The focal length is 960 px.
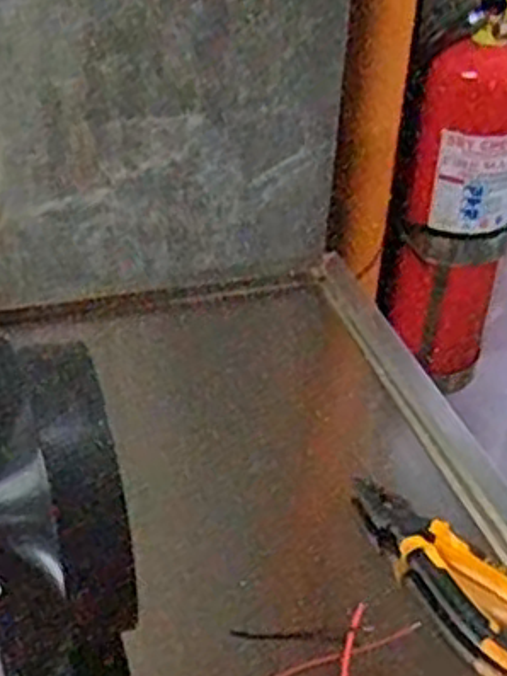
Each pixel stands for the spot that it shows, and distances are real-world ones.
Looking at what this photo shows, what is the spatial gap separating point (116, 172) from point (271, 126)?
20.3 centimetres

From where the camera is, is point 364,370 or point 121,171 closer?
point 364,370

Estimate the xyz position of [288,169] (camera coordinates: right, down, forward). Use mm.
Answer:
(45, -214, 1237)

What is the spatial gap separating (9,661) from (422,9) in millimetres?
1152

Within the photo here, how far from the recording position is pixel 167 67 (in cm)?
113.5

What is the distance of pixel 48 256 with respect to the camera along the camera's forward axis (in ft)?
3.823

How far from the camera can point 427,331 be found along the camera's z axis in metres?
1.546

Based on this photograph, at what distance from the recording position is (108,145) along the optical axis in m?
1.148

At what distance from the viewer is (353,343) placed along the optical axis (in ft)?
2.556

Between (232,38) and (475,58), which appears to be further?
(475,58)

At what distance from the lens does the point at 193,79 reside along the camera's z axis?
45.37 inches

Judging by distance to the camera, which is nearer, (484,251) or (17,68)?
(17,68)

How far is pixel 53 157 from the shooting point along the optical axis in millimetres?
1127

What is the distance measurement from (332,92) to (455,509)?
27.13 inches

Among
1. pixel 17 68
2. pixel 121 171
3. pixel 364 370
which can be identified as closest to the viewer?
pixel 364 370

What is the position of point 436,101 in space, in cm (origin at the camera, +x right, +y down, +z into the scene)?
(26.5, -34.1, 140.3)

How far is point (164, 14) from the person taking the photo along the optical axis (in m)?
1.105

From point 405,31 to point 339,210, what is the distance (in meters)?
0.250

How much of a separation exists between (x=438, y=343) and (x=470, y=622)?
1042mm

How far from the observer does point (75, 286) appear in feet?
3.926

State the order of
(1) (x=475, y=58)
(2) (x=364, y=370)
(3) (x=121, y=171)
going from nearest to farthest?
(2) (x=364, y=370)
(3) (x=121, y=171)
(1) (x=475, y=58)

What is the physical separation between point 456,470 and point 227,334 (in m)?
0.219

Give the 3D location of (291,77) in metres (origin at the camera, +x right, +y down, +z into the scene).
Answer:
(0.047, -0.316, 1.188)
